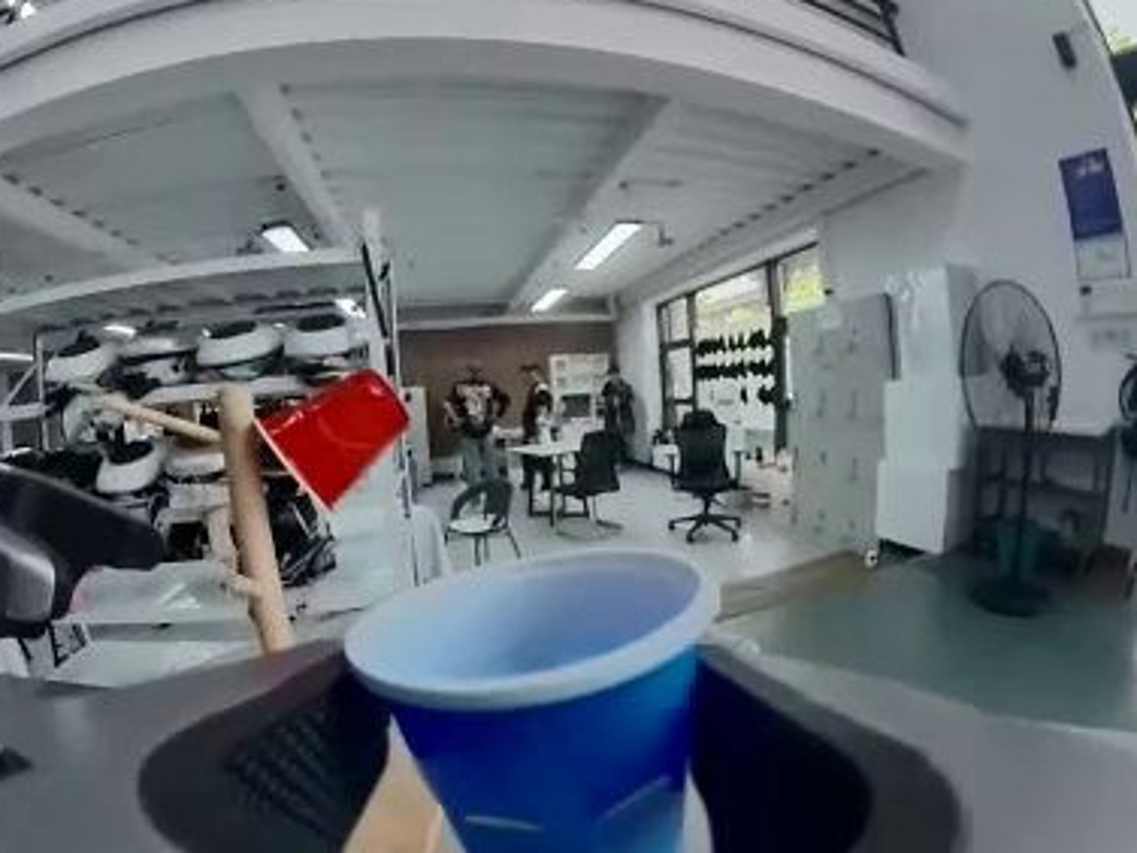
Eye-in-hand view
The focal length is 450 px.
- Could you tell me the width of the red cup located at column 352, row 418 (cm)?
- Approximately 5.4 cm
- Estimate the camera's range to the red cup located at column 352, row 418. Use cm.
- Approximately 25.8 cm
